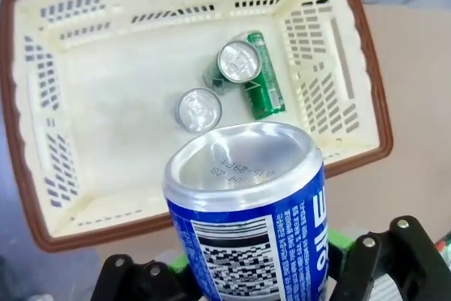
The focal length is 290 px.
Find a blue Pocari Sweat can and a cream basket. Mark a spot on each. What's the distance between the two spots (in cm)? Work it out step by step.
Blue Pocari Sweat can: at (251, 234), depth: about 8.6 cm
Cream basket: at (28, 116), depth: about 23.1 cm
Offset across the image: about 21.9 cm
Depth offset = 23.1 - 8.6 = 14.5 cm
Distance = sqrt(offset across the image^2 + depth offset^2) = sqrt(21.9^2 + 14.5^2) = 26.3 cm
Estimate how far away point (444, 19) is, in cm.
64.6
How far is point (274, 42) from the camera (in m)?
0.48
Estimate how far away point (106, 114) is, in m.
0.40
